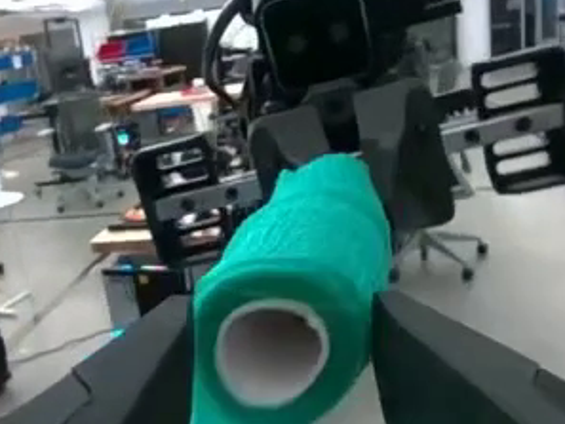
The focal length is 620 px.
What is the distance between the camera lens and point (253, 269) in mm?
103

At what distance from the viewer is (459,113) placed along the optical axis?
0.26 metres

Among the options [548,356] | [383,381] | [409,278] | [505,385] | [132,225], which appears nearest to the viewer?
[505,385]

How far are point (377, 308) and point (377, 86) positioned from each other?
0.607ft

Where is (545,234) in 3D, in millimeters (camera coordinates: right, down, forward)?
(1521, 133, 3753)

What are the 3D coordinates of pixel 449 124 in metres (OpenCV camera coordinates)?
(0.068, -0.036, 0.261)

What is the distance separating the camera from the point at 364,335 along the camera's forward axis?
103 mm

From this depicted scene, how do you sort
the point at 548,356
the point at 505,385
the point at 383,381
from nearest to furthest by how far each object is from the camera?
the point at 505,385 → the point at 383,381 → the point at 548,356

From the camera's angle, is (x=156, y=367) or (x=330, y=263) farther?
(x=330, y=263)

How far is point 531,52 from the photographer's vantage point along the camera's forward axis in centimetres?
25.1

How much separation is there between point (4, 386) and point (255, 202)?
2532 mm

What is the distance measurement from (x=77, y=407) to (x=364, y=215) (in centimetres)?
8.7

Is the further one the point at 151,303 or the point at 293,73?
the point at 151,303

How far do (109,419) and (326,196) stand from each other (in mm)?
88

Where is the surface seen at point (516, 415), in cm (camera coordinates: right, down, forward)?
(2.4, 2.1, 6.5)

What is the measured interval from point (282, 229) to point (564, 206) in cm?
444.9

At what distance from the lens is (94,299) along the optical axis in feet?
10.43

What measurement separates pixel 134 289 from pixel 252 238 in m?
2.24

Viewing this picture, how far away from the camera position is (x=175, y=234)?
275 mm

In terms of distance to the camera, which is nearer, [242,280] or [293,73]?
[242,280]

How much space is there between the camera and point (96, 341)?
2746 millimetres

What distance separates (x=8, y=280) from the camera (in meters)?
3.50

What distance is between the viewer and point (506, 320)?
284.0 cm
